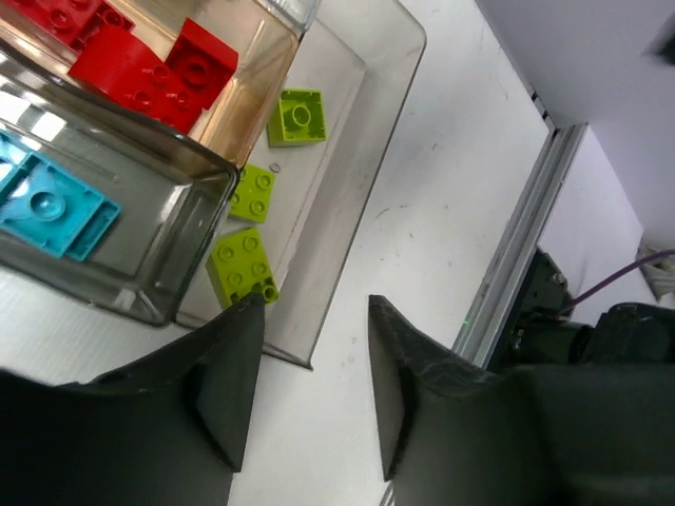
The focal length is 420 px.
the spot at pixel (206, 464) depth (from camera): 8.1 cm
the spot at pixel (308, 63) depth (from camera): 28.5 cm
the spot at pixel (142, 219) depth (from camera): 22.8 cm
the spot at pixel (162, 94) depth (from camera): 20.3 cm
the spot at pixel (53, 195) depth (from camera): 16.8 cm
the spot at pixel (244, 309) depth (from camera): 12.3 cm
